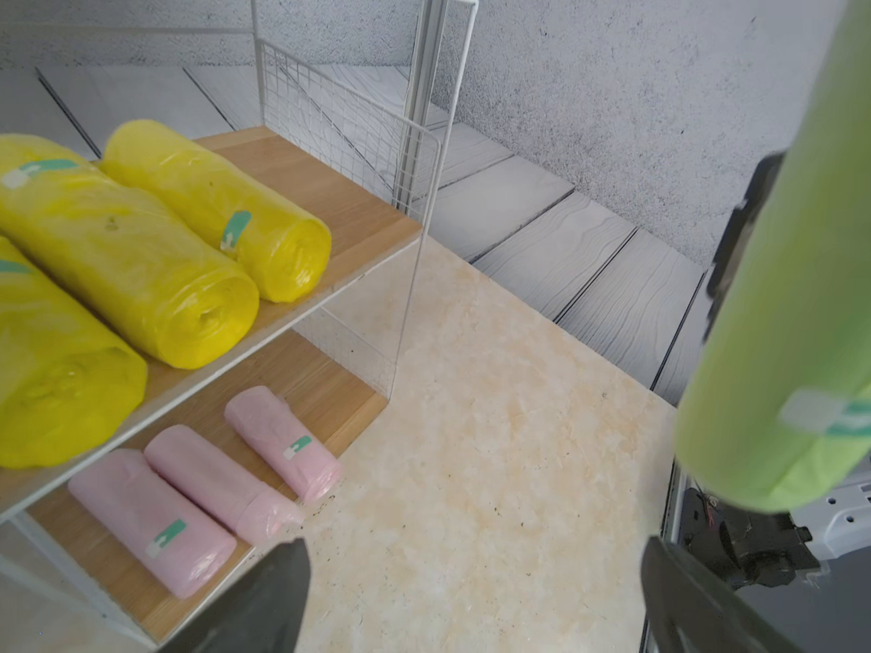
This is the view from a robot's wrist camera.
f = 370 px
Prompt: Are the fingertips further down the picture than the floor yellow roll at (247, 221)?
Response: yes

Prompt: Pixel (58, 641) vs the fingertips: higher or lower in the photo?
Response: lower

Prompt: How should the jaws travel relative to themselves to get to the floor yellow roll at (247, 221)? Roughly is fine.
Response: 12 centimeters to the left, 6 centimeters up, 14 centimeters forward

